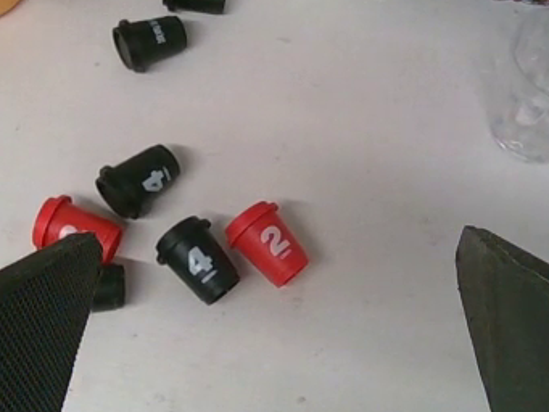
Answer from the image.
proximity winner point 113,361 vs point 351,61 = point 113,361
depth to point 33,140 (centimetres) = 40.9
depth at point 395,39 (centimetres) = 43.9
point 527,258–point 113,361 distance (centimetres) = 27.5
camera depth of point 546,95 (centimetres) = 32.5
